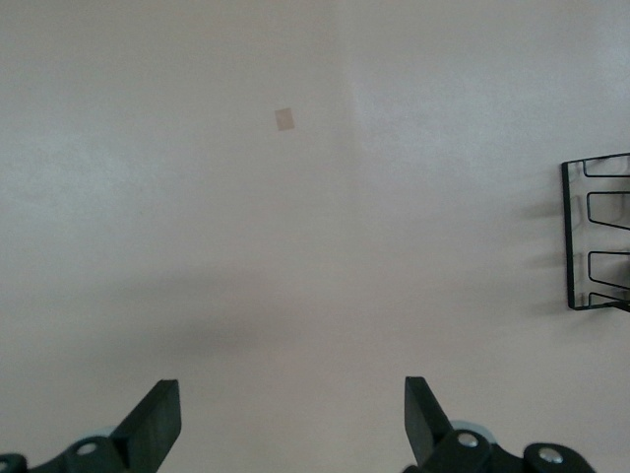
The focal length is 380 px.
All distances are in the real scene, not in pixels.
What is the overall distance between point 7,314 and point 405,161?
25.47 inches

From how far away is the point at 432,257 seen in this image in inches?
22.65

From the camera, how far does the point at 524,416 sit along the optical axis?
0.606 metres

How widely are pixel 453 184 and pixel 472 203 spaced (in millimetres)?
40

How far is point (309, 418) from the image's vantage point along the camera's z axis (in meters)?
0.604

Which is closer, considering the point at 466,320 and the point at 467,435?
the point at 467,435

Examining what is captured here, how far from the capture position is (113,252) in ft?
1.872

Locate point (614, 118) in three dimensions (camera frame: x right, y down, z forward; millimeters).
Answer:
(433, -178, 553)

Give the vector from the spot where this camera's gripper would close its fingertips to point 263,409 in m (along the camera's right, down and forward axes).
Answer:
(-0.076, 0.205, 0.437)

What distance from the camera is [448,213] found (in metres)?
0.567

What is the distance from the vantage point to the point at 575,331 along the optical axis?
0.590m

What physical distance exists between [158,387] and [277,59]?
50.6 centimetres

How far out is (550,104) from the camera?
0.550 meters

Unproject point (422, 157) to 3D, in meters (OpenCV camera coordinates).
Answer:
(0.153, -0.122, 0.557)

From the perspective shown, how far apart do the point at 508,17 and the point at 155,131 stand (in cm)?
53.0

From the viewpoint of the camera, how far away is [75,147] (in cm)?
55.2

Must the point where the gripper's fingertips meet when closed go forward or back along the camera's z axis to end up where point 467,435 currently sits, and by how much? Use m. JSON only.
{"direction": "back", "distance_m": 0.060}

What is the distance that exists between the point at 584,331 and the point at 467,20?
1.643 ft

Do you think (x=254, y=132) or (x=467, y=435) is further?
(x=254, y=132)

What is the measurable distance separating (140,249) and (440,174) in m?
0.461

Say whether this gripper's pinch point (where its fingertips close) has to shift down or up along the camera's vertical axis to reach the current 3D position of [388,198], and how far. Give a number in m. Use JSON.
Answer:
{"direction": "up", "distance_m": 0.125}

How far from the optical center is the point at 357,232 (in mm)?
570

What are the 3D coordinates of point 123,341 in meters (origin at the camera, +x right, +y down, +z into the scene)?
(-0.301, 0.156, 0.587)

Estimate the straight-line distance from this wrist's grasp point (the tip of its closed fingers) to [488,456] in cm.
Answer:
8.6
